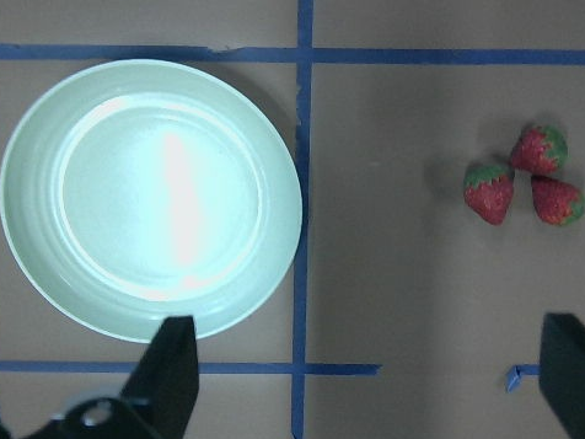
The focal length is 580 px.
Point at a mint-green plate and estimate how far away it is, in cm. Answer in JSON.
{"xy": [150, 199], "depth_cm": 39.7}
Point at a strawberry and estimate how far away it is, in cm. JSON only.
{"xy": [486, 183], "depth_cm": 37.6}
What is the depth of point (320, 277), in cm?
42.2
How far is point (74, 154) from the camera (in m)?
0.386
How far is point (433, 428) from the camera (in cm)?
45.9
